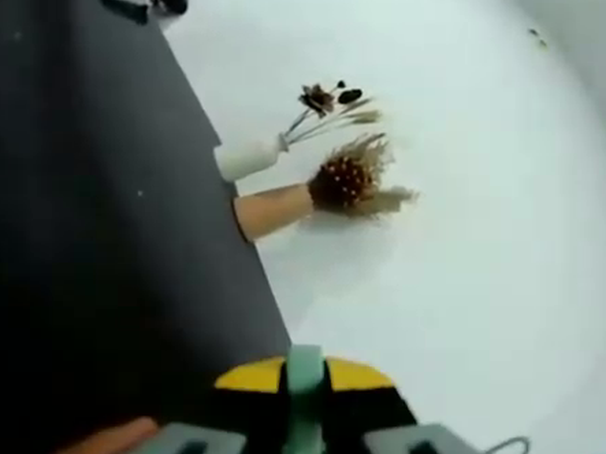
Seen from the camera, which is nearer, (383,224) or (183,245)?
(183,245)

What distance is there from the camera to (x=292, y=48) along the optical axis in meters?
0.743

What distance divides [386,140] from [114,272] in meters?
0.693

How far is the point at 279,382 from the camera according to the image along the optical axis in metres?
0.086

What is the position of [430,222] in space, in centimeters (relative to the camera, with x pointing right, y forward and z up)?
(30.8, 64.7, 1.1)

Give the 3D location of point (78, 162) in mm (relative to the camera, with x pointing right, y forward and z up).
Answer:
(-99, 96, 28)

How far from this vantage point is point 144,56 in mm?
212

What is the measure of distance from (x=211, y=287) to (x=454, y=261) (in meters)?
0.600

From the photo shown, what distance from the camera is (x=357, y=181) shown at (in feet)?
1.630

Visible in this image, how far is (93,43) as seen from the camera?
0.373 feet

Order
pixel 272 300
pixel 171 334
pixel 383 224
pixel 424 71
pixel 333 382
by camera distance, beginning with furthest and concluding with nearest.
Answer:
pixel 424 71, pixel 383 224, pixel 272 300, pixel 171 334, pixel 333 382

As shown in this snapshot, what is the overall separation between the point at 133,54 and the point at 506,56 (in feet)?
4.039

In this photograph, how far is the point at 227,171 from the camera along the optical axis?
50.3 centimetres

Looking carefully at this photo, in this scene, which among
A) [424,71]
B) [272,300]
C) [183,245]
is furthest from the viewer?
[424,71]

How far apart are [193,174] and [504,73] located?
109.2 cm

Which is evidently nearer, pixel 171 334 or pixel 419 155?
pixel 171 334

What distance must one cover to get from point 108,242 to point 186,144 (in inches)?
9.23

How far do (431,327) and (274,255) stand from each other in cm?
40.9

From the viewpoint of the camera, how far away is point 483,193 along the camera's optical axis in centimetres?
66.1

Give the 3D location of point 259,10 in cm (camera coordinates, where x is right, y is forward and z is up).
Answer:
(-15.5, 78.2, 75.3)

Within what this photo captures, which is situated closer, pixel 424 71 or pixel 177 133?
pixel 177 133

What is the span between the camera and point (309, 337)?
60.5cm

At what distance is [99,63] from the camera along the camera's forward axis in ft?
0.398
